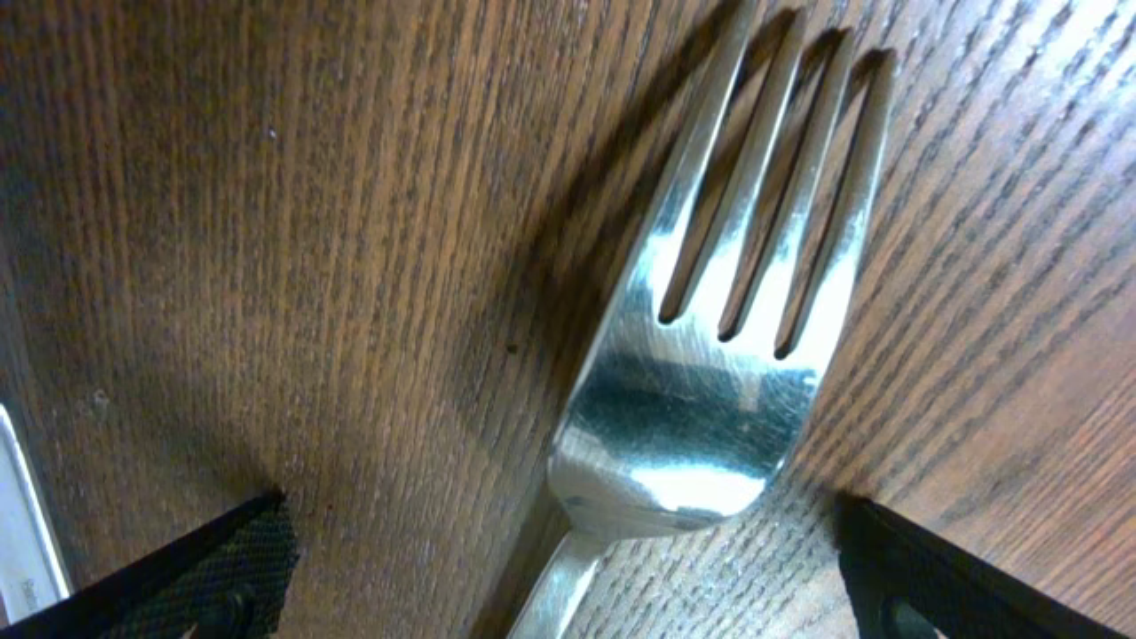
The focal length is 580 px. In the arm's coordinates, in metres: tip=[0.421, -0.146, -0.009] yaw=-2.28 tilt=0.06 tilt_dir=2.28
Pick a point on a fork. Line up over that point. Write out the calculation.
Fork: at (693, 396)
Where the gripper would land: (561, 528)
Gap right in the image: about 0.016 m
Gap up in the image: about 0.037 m
Image right, in the arm's axes = (cos(yaw), sin(yaw)) = (cos(-2.28), sin(-2.28)) = (-0.651, -0.759)
Image up, in the arm's axes = (-sin(yaw), cos(yaw)) = (0.759, -0.651)
Move = gap right * image right + gap up * image up = 0.016 * (-0.651, -0.759) + 0.037 * (0.759, -0.651) = (0.018, -0.036) m
Goal = tip + move = (0.421, -0.146) + (0.018, -0.036) = (0.439, -0.182) m
Distance to move = sqrt(0.018^2 + (-0.036)^2) = 0.040 m
Already lined up (within 0.02 m)? 0.040 >= 0.02, so no
